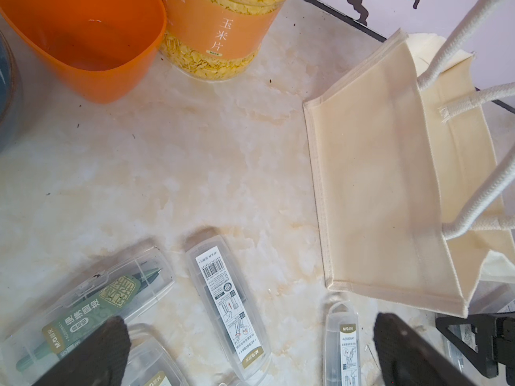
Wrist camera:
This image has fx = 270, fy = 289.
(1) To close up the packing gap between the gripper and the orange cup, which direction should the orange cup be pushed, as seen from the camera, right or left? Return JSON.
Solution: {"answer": "right"}
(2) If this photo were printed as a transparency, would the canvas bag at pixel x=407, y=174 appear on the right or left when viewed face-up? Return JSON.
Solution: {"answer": "right"}
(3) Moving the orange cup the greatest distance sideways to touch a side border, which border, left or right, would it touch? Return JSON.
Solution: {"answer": "right"}
